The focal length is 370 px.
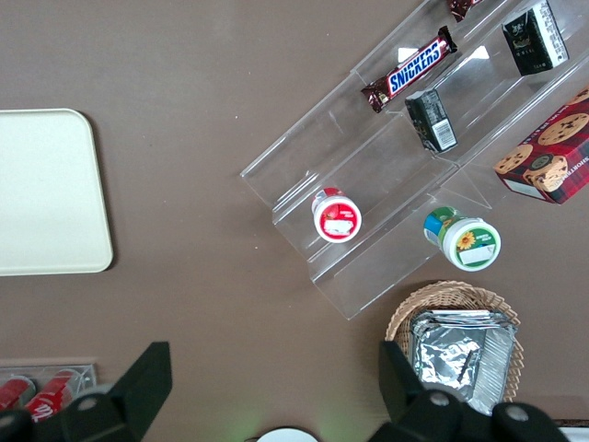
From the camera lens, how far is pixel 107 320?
637 mm

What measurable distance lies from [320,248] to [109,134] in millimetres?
361

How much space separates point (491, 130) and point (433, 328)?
32.1 cm

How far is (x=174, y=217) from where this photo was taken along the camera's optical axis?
0.588 metres

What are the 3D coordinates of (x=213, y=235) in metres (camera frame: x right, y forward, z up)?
(-0.142, 0.596, -0.028)

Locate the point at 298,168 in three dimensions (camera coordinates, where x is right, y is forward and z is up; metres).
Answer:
(-0.002, 0.572, 0.077)

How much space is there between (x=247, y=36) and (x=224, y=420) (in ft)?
2.189

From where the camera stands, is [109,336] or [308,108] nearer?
[308,108]

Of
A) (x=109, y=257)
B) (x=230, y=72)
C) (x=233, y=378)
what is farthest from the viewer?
(x=233, y=378)

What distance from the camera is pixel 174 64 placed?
0.526 meters

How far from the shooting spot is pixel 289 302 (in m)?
0.632

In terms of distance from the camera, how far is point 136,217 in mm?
587

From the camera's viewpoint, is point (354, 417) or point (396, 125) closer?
point (396, 125)

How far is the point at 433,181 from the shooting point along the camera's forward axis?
559 millimetres

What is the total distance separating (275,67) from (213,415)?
624 millimetres

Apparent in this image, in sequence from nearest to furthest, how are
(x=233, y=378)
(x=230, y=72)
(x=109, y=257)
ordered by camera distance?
(x=230, y=72), (x=109, y=257), (x=233, y=378)

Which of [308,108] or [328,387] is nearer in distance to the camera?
[308,108]

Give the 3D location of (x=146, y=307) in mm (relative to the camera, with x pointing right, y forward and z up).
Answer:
(-263, 629, -152)

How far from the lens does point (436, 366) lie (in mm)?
611

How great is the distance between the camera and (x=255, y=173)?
570 mm

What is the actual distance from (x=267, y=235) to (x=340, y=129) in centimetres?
20.5

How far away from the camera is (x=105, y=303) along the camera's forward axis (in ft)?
2.056

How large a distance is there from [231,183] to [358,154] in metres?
0.204
